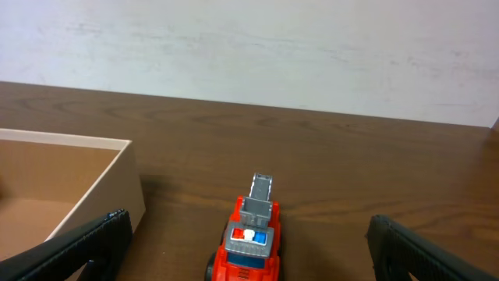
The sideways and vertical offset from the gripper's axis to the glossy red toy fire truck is zero inches left and four inches down.
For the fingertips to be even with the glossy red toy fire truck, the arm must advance three inches.
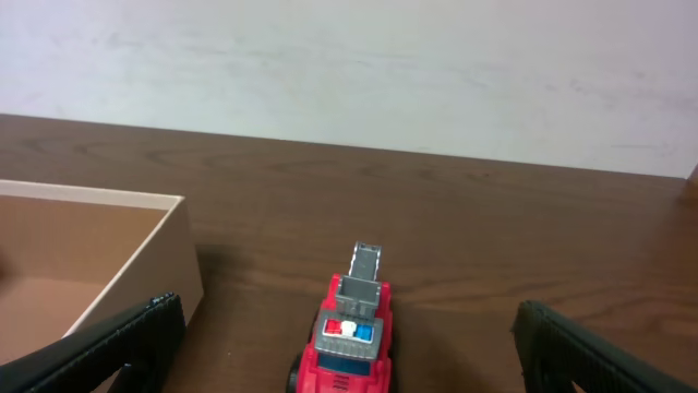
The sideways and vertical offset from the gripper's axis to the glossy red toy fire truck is zero inches left and four inches down.
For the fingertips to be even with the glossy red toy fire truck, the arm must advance three inches.
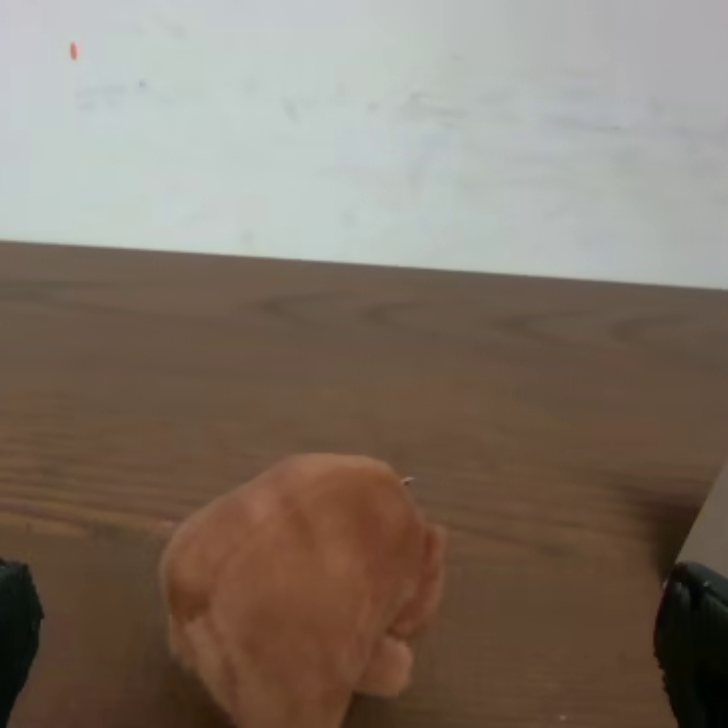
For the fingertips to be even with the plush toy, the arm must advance four inches.
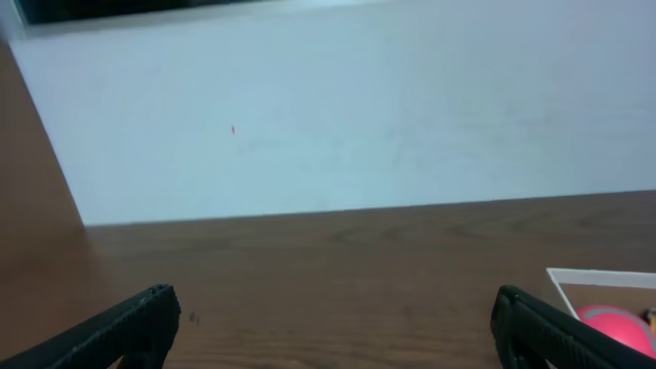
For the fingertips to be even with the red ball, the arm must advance three inches.
